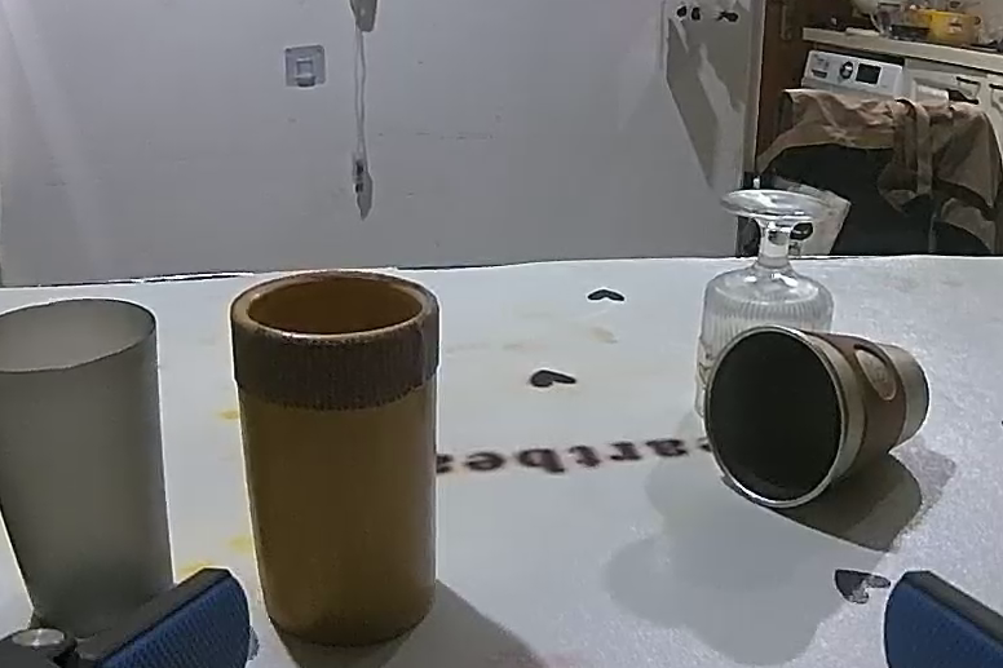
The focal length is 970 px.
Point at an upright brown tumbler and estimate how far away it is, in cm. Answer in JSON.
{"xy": [335, 448], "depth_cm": 31.2}
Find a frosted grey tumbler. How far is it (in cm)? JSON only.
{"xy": [66, 445], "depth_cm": 30.2}
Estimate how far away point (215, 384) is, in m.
0.56
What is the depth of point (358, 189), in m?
1.36
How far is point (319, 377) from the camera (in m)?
0.30
